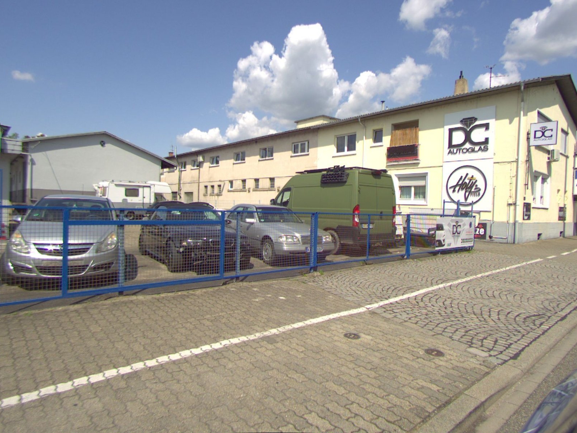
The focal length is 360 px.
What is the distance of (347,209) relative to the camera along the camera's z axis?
410 inches

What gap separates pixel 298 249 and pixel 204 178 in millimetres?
32674

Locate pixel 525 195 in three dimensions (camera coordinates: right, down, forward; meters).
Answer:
(10.98, -0.96, 17.03)

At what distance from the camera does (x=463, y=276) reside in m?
8.04

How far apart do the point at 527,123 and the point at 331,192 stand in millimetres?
11994

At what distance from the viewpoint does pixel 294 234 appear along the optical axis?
833 cm

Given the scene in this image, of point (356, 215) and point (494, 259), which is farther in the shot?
point (494, 259)

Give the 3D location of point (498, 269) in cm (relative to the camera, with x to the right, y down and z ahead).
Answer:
(518, 127, 907)

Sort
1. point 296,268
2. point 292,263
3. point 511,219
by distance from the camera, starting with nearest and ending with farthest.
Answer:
point 296,268 → point 292,263 → point 511,219

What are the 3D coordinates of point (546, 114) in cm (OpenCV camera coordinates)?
(1334, -507, 1898)

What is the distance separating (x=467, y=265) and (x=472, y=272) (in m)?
1.12

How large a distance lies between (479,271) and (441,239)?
9.60 ft

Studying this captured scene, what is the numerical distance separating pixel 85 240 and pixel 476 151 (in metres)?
18.6

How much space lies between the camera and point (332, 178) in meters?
10.9

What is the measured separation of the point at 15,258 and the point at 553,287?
9.51m

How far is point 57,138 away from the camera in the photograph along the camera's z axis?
28452mm

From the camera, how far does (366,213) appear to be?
351 inches

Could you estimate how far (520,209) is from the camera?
1710 cm

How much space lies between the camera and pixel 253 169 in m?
32.6

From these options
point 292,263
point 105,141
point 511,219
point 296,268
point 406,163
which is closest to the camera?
point 296,268

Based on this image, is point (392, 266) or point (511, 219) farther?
point (511, 219)

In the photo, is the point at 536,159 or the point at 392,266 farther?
the point at 536,159

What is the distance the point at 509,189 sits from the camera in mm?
17557
